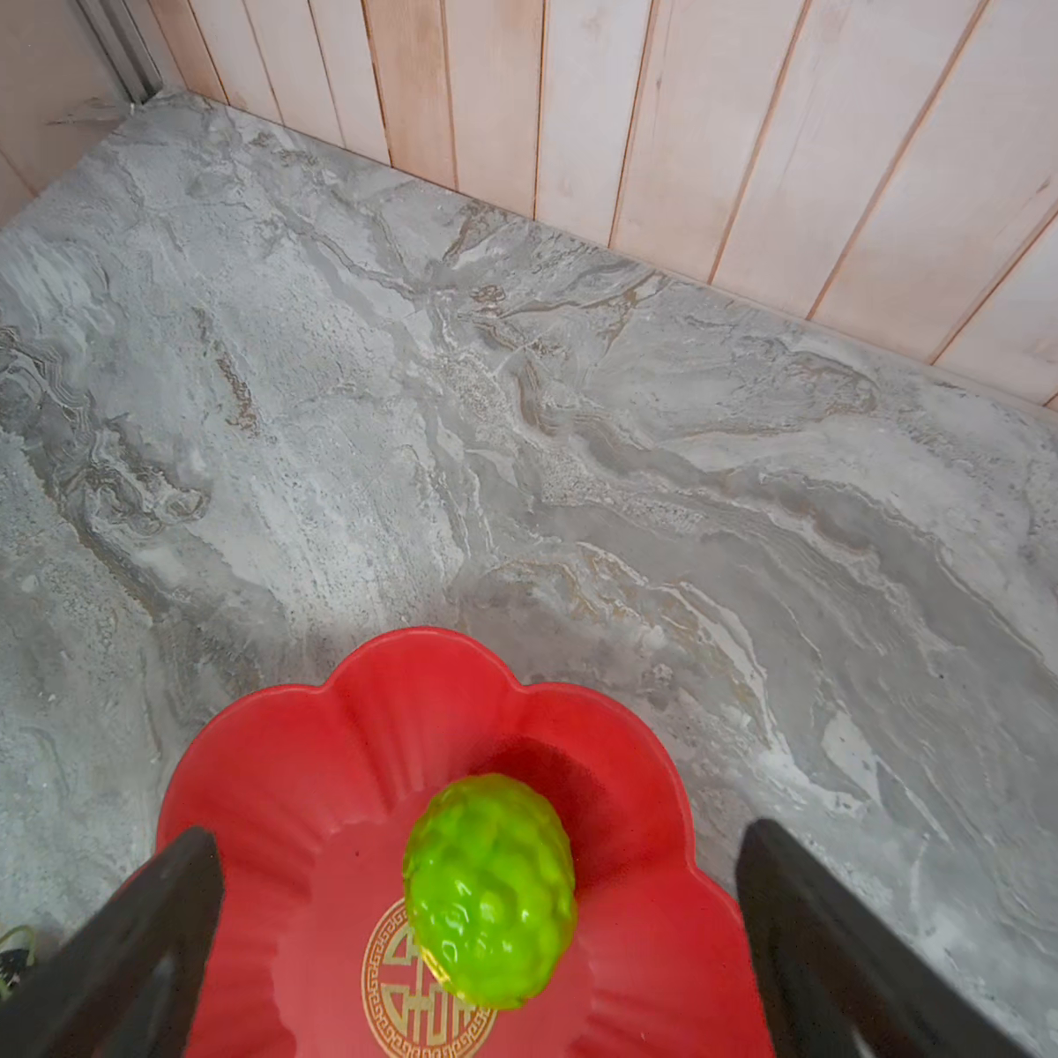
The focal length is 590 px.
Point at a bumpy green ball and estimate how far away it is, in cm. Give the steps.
Position in the image: (490, 888)
Opposite edges: (403, 897), (575, 888)
Size in the image = √((575 - 403)² + (897 - 888)²) = 172 px
True size ≈ 6.2 cm
Depth = focal length × true size / size in the image = 590 × 6.2 / 172 = 21.3 cm
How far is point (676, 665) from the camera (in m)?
0.296
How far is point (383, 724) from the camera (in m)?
0.273
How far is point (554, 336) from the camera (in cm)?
38.6
